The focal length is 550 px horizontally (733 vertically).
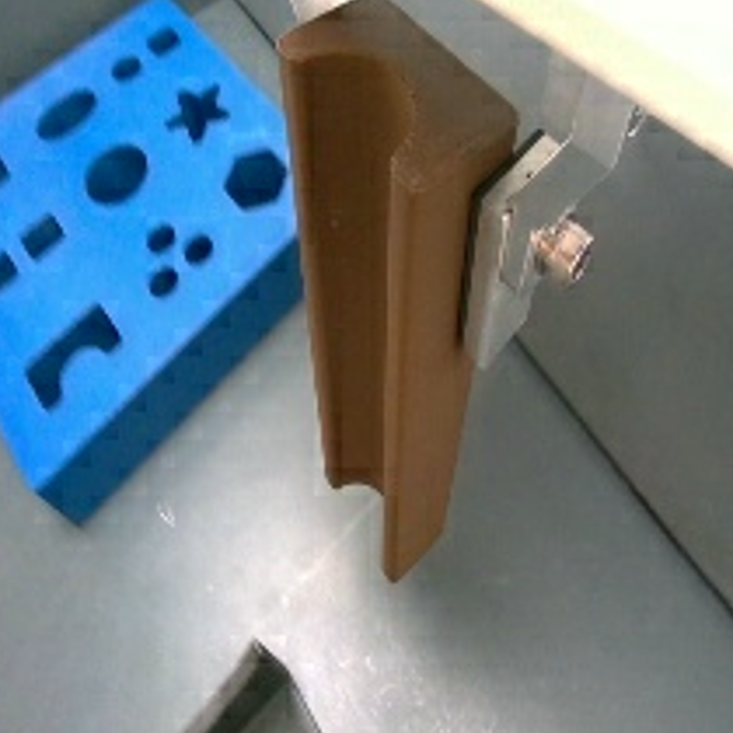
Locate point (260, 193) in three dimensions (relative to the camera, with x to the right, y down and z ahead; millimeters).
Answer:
(-78, -95, 401)

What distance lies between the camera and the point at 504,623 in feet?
1.00

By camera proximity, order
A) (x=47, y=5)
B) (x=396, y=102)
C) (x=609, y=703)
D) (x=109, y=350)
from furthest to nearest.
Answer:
(x=47, y=5) → (x=109, y=350) → (x=609, y=703) → (x=396, y=102)

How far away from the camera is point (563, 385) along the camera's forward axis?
343 millimetres

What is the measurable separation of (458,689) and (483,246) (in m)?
0.24

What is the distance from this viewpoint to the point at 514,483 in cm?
33.2

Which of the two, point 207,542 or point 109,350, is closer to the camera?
point 207,542

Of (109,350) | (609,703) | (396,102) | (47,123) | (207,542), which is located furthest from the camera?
(47,123)

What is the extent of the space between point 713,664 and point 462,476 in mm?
155

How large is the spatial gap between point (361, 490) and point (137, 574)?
5.37 inches

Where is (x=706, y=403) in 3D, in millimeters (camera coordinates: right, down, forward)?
(187, 15, 291)

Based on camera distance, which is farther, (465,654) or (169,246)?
(169,246)

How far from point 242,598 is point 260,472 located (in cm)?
5.7

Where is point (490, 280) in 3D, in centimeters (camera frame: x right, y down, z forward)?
(2.5, -1.3, 11.0)

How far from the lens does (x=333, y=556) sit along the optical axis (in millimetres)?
323

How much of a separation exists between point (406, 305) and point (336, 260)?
41 millimetres

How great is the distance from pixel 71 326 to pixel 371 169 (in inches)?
10.64

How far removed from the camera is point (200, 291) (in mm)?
336

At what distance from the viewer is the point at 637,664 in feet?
0.96

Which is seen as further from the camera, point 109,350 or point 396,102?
point 109,350

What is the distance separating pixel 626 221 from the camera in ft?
1.02

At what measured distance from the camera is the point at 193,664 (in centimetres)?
30.6

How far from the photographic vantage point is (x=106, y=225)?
0.36 meters
